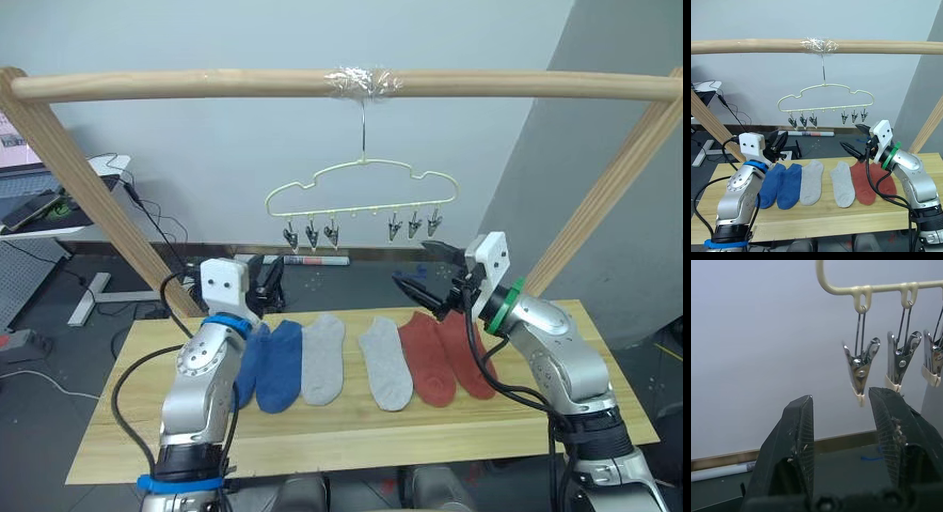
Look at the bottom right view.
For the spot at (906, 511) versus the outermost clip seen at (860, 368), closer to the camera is the spot at (906, 511).
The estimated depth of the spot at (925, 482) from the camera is 64 millimetres.
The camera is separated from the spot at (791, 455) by 66 millimetres.
